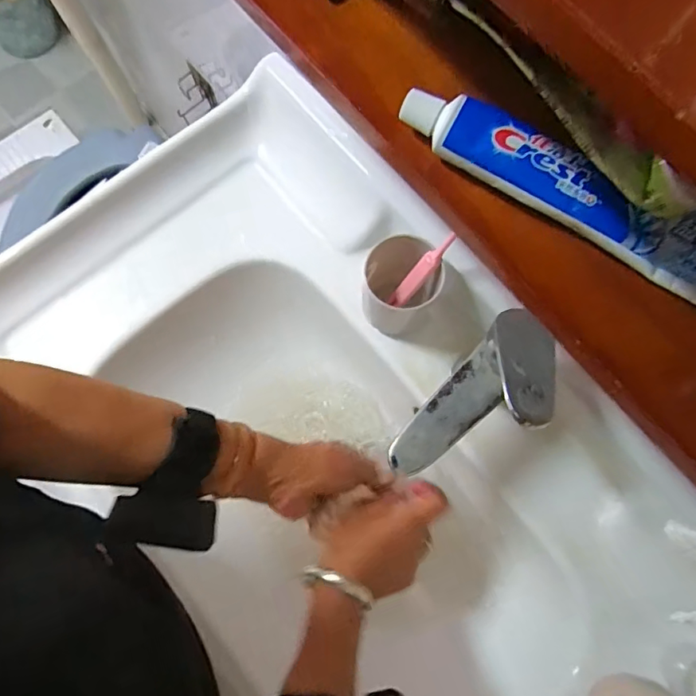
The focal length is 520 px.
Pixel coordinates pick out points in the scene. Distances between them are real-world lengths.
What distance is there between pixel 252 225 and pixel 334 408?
0.790 ft

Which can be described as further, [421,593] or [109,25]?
[109,25]

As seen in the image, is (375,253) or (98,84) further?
(98,84)

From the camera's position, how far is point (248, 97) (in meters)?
0.56

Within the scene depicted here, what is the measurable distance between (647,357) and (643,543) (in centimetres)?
36.0

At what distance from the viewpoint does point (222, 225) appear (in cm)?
57.9

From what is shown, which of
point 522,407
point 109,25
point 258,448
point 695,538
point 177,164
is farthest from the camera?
point 109,25

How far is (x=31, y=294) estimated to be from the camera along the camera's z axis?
540mm

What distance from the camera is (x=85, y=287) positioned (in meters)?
0.56

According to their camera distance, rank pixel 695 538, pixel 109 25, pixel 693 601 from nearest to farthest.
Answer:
pixel 695 538, pixel 693 601, pixel 109 25

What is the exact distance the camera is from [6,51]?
4.919ft

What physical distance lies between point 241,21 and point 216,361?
3.263ft

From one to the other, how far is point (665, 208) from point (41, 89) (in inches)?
72.11

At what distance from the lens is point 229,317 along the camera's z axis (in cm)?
59.7

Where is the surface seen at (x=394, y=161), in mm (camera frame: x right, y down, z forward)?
(23, -94, 260)

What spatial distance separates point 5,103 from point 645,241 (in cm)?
190.2

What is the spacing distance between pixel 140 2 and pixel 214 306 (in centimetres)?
92.8

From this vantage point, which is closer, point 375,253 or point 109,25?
point 375,253

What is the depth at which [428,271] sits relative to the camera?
474 millimetres

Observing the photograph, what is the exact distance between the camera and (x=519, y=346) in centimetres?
38.8

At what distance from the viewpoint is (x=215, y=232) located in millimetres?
578

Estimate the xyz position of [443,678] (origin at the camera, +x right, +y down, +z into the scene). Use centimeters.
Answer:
(10.0, 34.5, 53.9)

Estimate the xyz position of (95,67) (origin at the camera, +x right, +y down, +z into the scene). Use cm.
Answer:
(-71.7, -79.6, 146.6)
